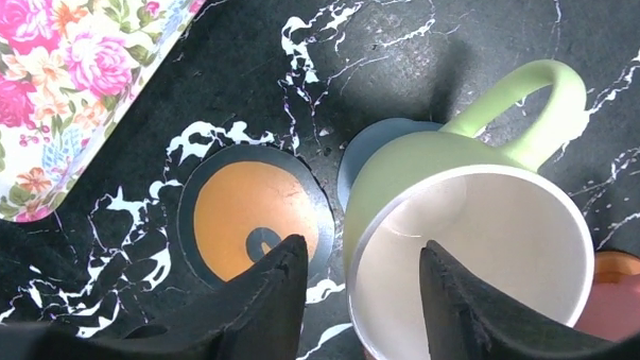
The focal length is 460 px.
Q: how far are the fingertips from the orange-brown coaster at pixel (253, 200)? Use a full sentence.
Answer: From the fingertips, the distance to the orange-brown coaster at pixel (253, 200) comes to 11 centimeters.
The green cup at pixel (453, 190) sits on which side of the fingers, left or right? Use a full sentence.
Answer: Relative to the end effector, the green cup at pixel (453, 190) falls on the right.
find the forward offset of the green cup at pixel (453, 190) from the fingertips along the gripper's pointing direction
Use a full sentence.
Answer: Along the tool axis, the green cup at pixel (453, 190) sits beyond the tool tip by 6 centimeters.
